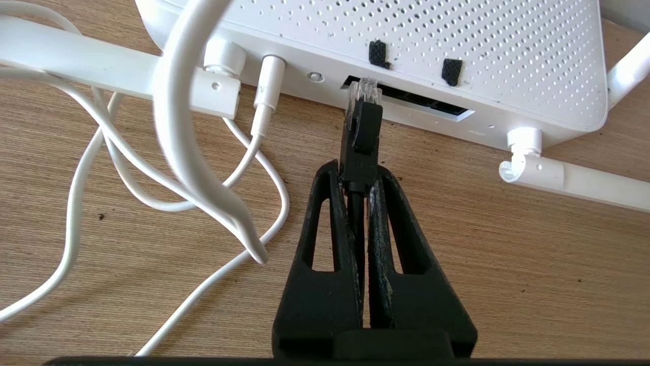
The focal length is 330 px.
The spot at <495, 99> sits 13.5 centimeters from the camera.
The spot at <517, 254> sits 16.6 centimeters from the camera.
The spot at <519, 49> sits 14.2 centimeters from the camera.
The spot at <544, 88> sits 14.3 centimeters from the camera.
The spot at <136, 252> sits 12.0 centimeters from the camera.
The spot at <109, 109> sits 11.8 centimeters from the camera.
